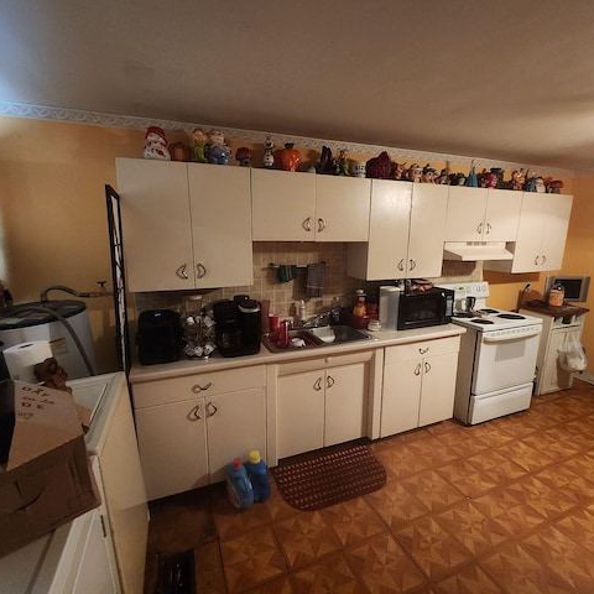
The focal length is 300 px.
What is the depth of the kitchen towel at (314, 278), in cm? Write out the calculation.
Endpoints: (316, 263), (315, 297)
True span ~ 27.7 cm
Span in pixels = sqrt((316 - 315)**2 + (297 - 263)**2) = 34 px
Distance from the camera = focal length * true span / span in pixels = 300 * 27.7 / 34 = 244.4 cm
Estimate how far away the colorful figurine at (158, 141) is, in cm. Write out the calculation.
Endpoints: (156, 126), (156, 160)
True span ~ 18.9 cm
Span in pixels = 160 - 126 = 34 px
Distance from the camera = focal length * true span / span in pixels = 300 * 18.9 / 34 = 166.8 cm
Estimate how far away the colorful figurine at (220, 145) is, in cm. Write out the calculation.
Endpoints: (218, 129), (218, 164)
True span ~ 21.4 cm
Span in pixels = 164 - 129 = 35 px
Distance from the camera = focal length * true span / span in pixels = 300 * 21.4 / 35 = 183.4 cm
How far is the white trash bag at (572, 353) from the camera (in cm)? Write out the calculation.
Endpoints: (570, 333), (570, 372)
True span ~ 39.3 cm
Span in pixels = 372 - 333 = 39 px
Distance from the camera = focal length * true span / span in pixels = 300 * 39.3 / 39 = 302.3 cm
